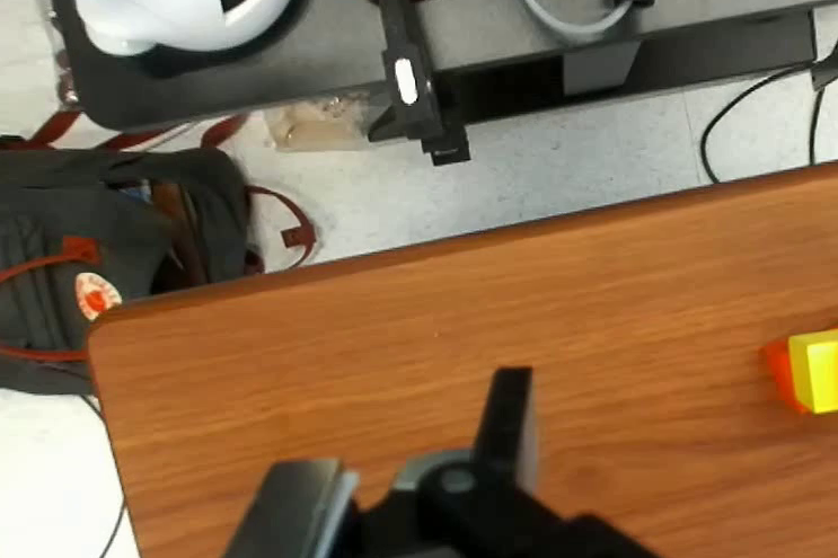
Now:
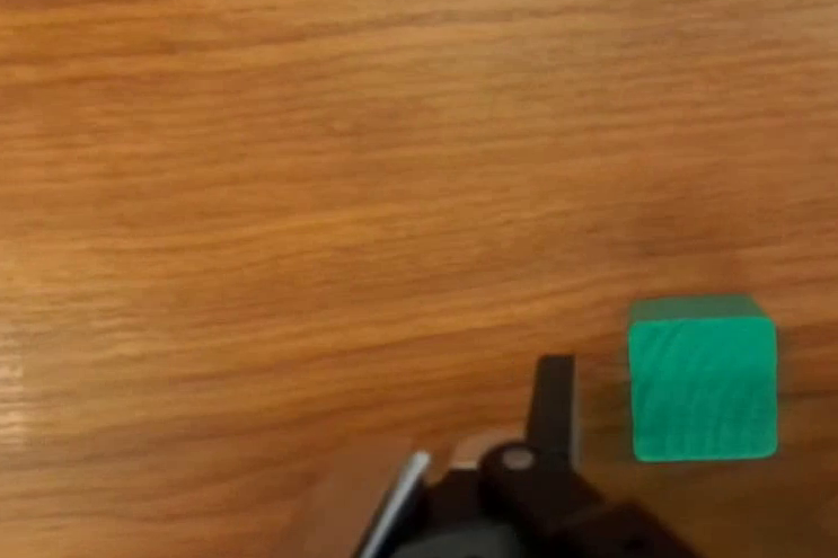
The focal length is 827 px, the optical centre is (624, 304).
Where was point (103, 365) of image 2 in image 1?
out of view
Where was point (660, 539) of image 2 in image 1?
on the gripper
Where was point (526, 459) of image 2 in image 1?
on the gripper
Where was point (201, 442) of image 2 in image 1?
out of view
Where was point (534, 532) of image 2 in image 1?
on the gripper
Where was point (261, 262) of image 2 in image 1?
out of view
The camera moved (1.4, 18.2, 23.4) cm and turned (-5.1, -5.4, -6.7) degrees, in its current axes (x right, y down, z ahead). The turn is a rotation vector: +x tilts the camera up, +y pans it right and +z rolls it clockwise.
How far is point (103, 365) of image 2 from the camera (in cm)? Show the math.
Match in image 1: out of view, so can't triangulate
Depth by eye ≈ 20.8 cm
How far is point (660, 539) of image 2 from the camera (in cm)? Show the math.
Match in image 1: it moves with the camera, so can't triangulate
Depth by eye ≈ 9.4 cm
